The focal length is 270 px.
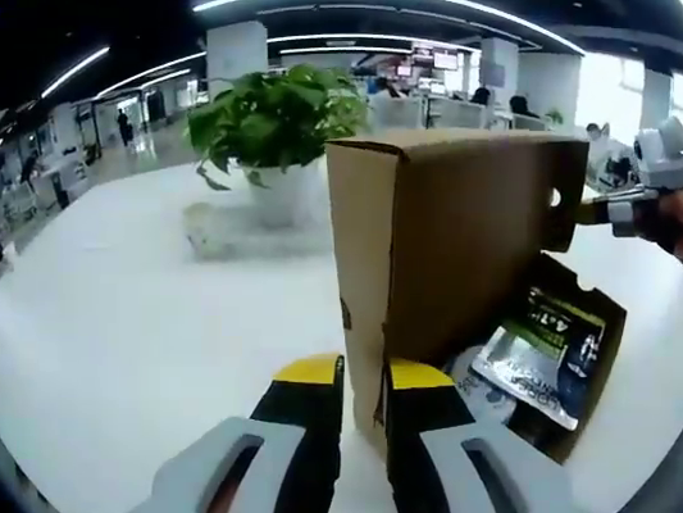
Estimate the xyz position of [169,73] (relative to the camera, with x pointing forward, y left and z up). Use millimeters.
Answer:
(3734, 3559, 3596)

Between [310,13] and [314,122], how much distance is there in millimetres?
5599

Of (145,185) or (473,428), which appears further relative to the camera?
(145,185)

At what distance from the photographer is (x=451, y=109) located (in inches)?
97.51

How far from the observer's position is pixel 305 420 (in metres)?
0.067

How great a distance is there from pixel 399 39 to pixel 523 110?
4.021 meters

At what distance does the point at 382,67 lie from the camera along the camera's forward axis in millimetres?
5018

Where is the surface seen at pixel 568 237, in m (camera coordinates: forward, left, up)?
(0.251, -0.280, 0.019)

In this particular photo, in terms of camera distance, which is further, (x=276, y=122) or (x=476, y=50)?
(x=476, y=50)

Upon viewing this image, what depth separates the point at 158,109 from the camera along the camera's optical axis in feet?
13.198

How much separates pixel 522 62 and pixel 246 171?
23.614ft

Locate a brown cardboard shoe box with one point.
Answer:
(604, 354)

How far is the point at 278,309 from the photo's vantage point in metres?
0.351

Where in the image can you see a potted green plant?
[274,119]

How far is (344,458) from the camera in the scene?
0.196 m

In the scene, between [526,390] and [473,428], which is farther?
[526,390]

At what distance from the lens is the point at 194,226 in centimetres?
41.3

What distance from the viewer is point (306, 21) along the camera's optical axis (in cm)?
402.5

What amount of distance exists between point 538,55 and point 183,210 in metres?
7.265
